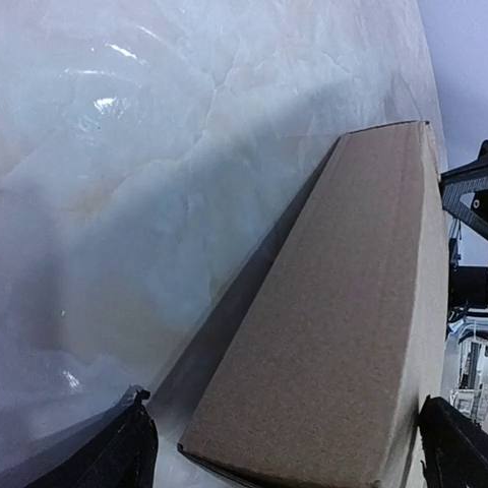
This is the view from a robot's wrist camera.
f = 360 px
Gripper-to-brown cardboard box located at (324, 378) alignment offset, please.
Answer: 10 millimetres right; 18 millimetres up
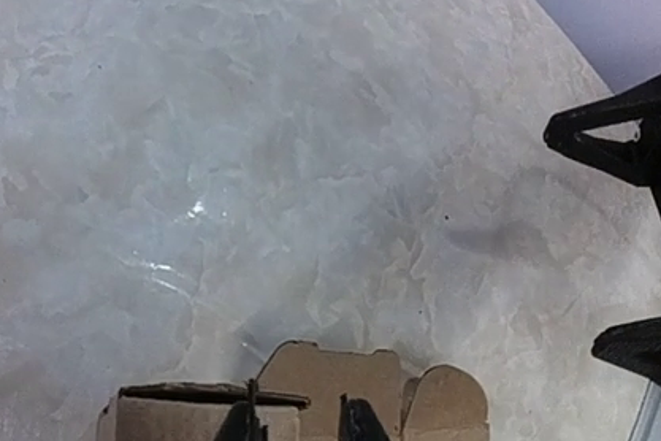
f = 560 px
Gripper-to-cardboard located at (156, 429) alignment offset, please.
Answer: 35 millimetres left; 29 millimetres down
